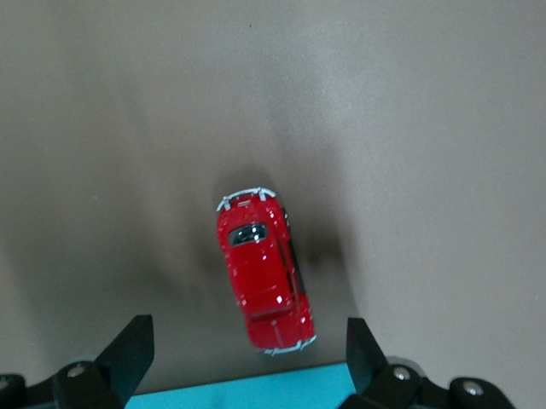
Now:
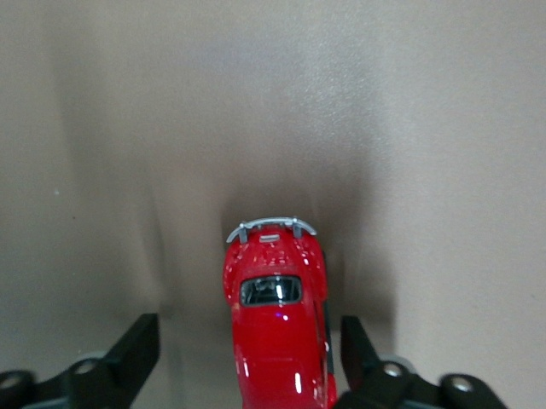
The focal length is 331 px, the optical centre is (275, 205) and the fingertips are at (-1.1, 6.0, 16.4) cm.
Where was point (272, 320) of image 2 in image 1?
[250, 253]
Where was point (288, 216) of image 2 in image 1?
[255, 187]
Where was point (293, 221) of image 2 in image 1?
[258, 189]
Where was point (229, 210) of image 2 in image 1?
[215, 189]
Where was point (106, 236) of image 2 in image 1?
[134, 223]
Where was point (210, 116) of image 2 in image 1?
[198, 121]
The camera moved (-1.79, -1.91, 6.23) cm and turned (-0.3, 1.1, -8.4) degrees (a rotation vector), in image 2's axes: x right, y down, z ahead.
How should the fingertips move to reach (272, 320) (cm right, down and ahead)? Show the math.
Match in image 1: (250, 253)
Lens distortion: small
With the camera's turn undone = (250, 253) rotated by (0.3, -1.1, 8.4) degrees = (237, 247)
Shift in y = 247 - 320 = -73 px
Pixels from centre = 247 - 205 = 42 px
Depth = (focal length × move down - pixels from centre × move ahead) / shift = (331 × (-1.91) - 42 × 6.23) / (-73) = (-632.21 - 261.66) / (-73) = -893.87 / (-73) = 12.2 cm
Right of the camera = (x - centre x) × depth / focal length = (272 - 275) × 12.2 / 331 = -0.1 cm
Down from the camera = (y - centre y) × depth / focal length = (320 - 205) × 12.2 / 331 = 4.2 cm
From the fingertips = (right, down, depth) - fingertips = (-0.1, 4.2, 12.2) - (-1.1, 6.0, 16.4) = (1.0, -1.8, -4.2) cm
Between the fingers? no
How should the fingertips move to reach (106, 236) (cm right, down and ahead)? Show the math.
Match in image 1: (134, 223)
Lens distortion: small
With the camera's turn undone = (134, 223) rotated by (0.3, -1.1, 8.4) degrees = (125, 200)
Shift in y = 200 - 236 = -36 px
Pixels from centre = 200 - 205 = -5 px
Depth = (focal length × move down - pixels from centre × move ahead) / shift = (331 × (-1.91) - (-5) × 6.23) / (-36) = (-632.21 - (-31.15)) / (-36) = -601.06 / (-36) = 16.7 cm
Right of the camera = (x - centre x) × depth / focal length = (106 - 275) × 16.7 / 331 = -8.5 cm
Down from the camera = (y - centre y) × depth / focal length = (236 - 205) × 16.7 / 331 = 1.6 cm
From the fingertips = (right, down, depth) - fingertips = (-8.5, 1.6, 16.7) - (-1.1, 6.0, 16.4) = (-7.4, -4.4, 0.3) cm
Between the fingers? no
